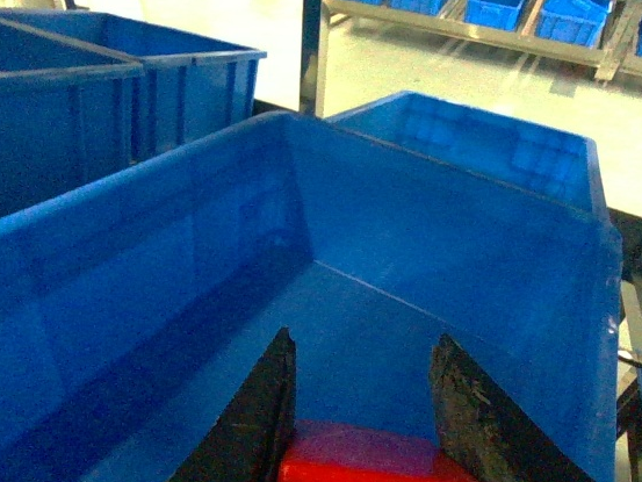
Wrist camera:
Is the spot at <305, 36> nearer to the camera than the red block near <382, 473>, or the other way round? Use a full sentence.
In the depth comparison of the red block near <382, 473> and the spot at <305, 36>, the closer one is the red block near <382, 473>.
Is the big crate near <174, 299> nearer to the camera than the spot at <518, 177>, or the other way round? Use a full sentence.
In the depth comparison of the spot at <518, 177> and the big crate near <174, 299>, the closer one is the big crate near <174, 299>.
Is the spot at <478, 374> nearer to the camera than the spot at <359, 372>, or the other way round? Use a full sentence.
In the depth comparison of the spot at <359, 372> and the spot at <478, 374>, the closer one is the spot at <478, 374>.
